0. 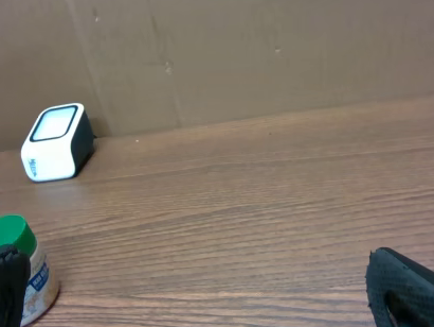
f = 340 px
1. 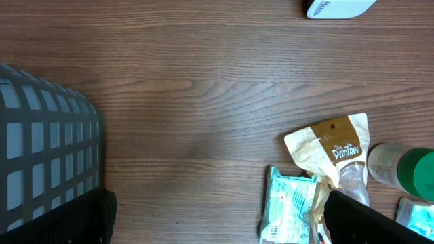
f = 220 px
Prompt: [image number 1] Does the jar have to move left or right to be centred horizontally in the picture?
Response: left

